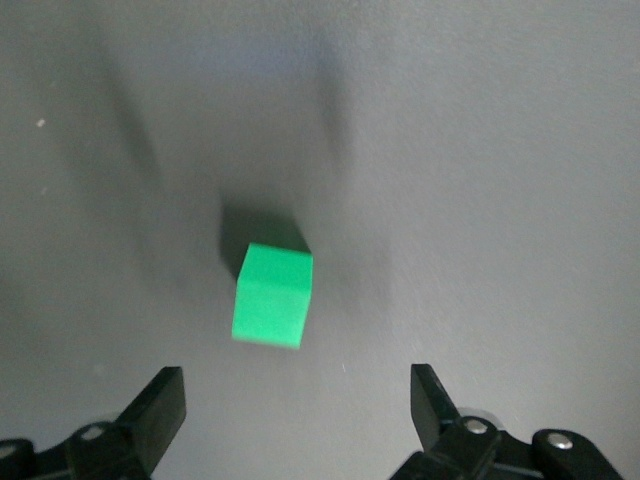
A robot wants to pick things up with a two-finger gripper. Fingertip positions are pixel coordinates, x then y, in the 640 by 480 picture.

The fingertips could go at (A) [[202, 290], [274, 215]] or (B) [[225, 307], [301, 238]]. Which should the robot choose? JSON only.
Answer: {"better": "B", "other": "slips"}

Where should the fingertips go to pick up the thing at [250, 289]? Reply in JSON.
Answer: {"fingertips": [[221, 276], [328, 293]]}

